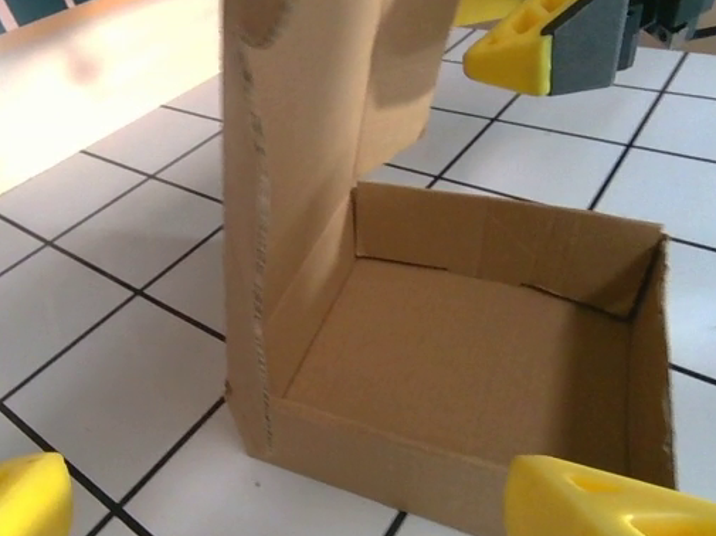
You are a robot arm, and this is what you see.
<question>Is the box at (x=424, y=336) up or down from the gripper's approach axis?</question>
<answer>down</answer>
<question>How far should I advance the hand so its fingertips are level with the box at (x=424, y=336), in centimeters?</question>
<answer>about 17.9 centimeters</answer>
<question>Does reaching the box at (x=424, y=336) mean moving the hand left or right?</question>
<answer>right</answer>
